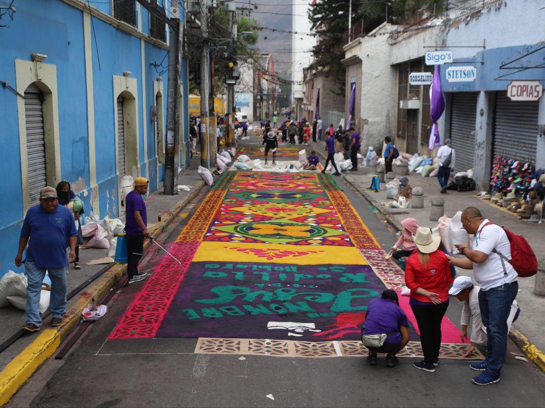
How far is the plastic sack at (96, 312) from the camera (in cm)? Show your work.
Opposite edges: (81, 314), (107, 311)
Actual span ~ 33.5 cm
Span in the image = sqrt((107 - 81)**2 + (314 - 311)**2) = 26 px
Focal length ~ 610 px
Distance from the camera = focal length * actual span / span in the image = 610 * 33.5 / 26 = 786.0 cm
